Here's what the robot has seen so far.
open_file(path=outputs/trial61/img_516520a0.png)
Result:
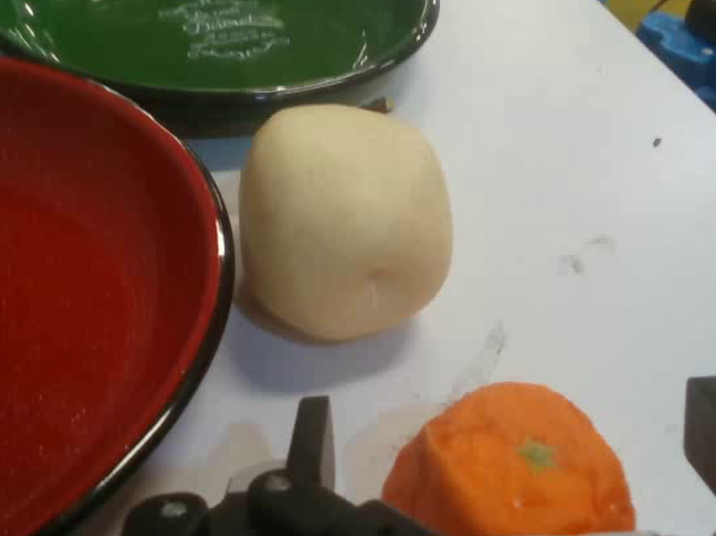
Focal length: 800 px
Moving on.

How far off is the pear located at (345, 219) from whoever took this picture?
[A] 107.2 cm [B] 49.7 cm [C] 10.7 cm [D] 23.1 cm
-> D
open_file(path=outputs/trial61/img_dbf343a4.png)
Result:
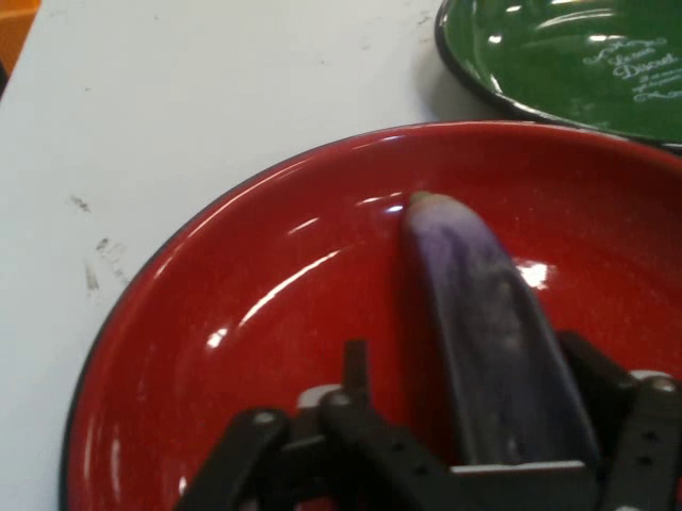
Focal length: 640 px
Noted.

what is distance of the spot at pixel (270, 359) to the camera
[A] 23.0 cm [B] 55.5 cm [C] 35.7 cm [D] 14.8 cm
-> A
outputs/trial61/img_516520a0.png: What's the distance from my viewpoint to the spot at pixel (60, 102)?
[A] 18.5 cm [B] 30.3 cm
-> B
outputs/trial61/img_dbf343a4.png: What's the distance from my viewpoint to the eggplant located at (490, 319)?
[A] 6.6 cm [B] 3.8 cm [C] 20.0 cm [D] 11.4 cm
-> C
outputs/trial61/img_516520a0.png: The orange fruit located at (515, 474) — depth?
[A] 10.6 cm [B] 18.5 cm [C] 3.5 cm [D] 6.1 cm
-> B
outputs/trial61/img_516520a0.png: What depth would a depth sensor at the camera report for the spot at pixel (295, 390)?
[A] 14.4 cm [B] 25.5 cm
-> B
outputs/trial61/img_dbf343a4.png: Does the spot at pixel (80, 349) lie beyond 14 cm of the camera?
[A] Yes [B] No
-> A
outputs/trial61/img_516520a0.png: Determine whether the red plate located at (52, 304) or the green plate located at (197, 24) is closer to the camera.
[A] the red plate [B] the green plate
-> A
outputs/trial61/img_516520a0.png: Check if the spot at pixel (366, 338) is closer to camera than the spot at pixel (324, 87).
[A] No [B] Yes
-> B
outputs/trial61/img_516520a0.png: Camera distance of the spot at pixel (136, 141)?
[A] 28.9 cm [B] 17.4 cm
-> A
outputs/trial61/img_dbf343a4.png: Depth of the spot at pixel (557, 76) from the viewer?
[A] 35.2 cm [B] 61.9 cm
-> A
